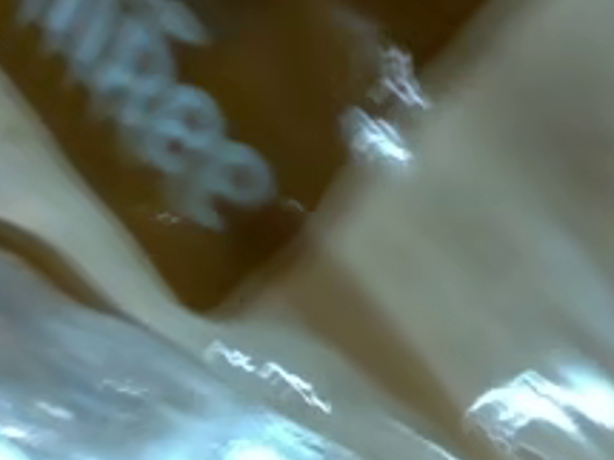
Estimate the distance from the camera to point column 292, row 141. 3.9 in
Range to point column 489, row 381? 3.9 in
the depth at point column 298, row 98? 3.8 in
What is the distance between point column 546, row 272 and point column 338, row 58, measured point to point? 1.1 in
For this image, is point column 338, row 58 less than 5 in away from the camera? (Y/N) Y
Would you say point column 546, row 272 lies more than 1.5 in from where the camera is? (Y/N) Y
Checking: how far is point column 569, row 310 from my camera right now? 3.5 in
